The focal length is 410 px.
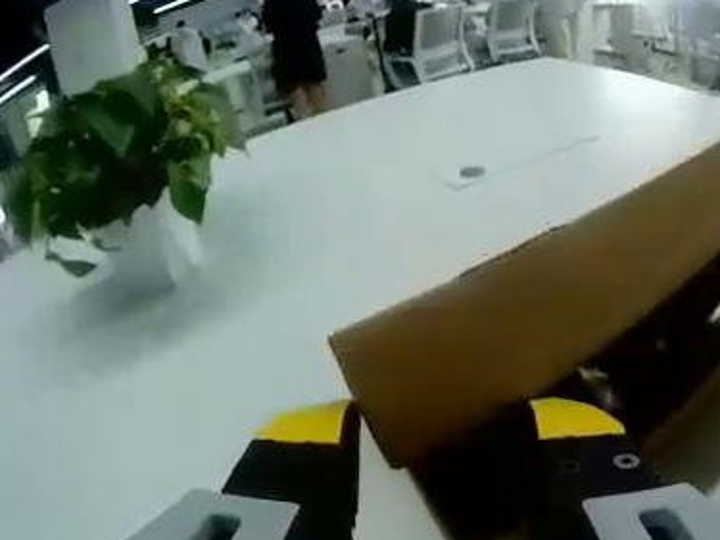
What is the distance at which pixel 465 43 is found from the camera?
2825 mm

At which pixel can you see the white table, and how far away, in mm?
[196, 341], 434 mm

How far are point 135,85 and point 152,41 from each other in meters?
6.42

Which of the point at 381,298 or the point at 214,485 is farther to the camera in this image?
the point at 381,298

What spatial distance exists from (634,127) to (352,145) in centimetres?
55.2

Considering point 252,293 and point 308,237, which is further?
point 308,237

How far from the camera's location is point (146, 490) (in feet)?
0.95

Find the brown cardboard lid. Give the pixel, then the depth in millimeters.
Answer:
(571, 283), 103 millimeters

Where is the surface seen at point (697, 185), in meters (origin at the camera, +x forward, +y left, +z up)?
(0.112, -0.126, 0.029)

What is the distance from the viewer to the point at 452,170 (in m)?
0.60

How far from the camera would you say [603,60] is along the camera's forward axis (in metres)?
3.59

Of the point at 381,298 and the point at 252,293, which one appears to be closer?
the point at 381,298

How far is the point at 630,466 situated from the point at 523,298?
0.05 m

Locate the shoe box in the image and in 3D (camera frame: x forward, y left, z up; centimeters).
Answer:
[686, 350], at (18.8, -19.7, -5.8)

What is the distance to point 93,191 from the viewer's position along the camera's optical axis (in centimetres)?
37.7

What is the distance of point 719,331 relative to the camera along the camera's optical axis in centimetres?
18.7

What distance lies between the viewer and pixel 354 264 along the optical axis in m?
0.47

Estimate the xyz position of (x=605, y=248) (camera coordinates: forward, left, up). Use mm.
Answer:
(106, -73, 5)

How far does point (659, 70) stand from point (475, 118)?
13.555 ft

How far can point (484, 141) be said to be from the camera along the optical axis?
661mm

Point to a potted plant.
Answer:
(120,158)
